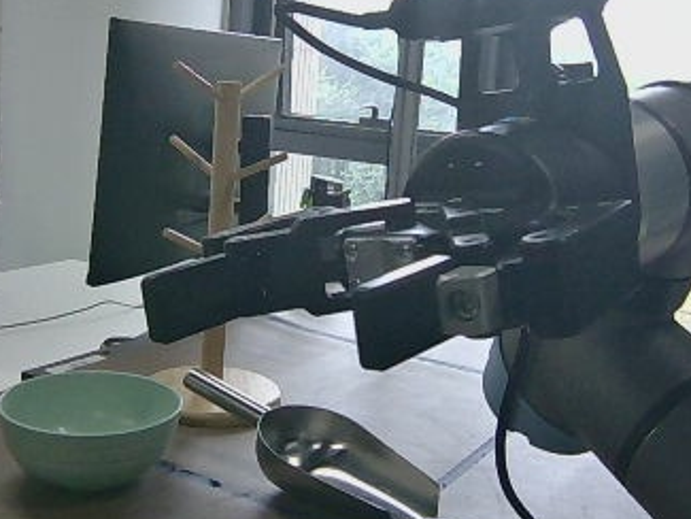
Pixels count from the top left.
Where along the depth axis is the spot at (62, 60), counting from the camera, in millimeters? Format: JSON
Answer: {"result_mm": 2536}
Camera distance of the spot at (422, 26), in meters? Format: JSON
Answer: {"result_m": 0.384}
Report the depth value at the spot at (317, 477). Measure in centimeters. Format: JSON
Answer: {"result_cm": 74.4}
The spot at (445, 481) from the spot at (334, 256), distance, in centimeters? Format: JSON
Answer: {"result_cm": 48.6}
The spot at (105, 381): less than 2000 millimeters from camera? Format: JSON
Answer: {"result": true}
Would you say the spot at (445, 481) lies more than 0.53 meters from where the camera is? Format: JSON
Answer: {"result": true}
